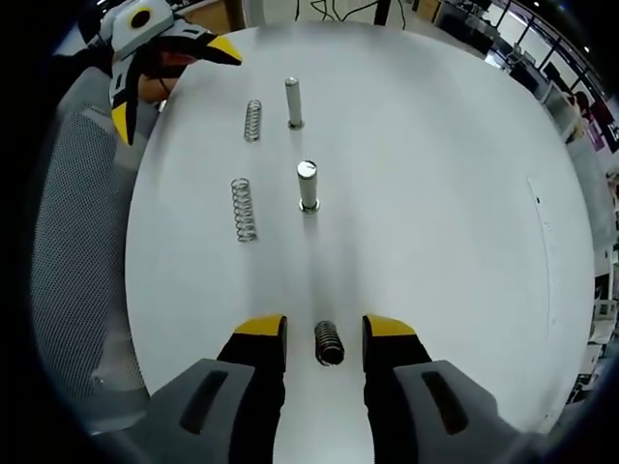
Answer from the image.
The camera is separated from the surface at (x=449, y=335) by 14.0 cm.
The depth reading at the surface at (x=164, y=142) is 18.9 cm.
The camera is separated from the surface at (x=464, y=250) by 16.1 cm.
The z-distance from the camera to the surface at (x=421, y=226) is 16.6 cm.
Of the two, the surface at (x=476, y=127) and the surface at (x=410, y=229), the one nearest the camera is the surface at (x=410, y=229).
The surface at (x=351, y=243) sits 16.1 cm from the camera.
